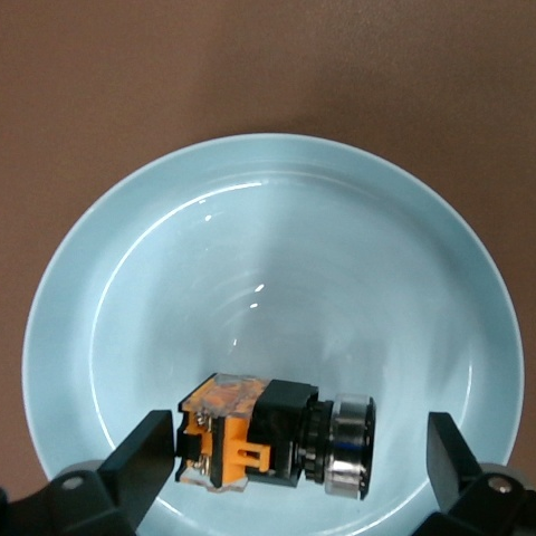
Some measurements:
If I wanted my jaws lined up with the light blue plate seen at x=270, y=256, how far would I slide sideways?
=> 1.2 centimetres left, approximately.
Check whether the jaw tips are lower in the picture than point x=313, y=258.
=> Yes.
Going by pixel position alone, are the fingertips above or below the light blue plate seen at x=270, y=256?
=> In the image, the fingertips are below the light blue plate seen at x=270, y=256.
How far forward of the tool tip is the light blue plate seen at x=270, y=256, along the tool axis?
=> 1.4 centimetres from the fingertips.
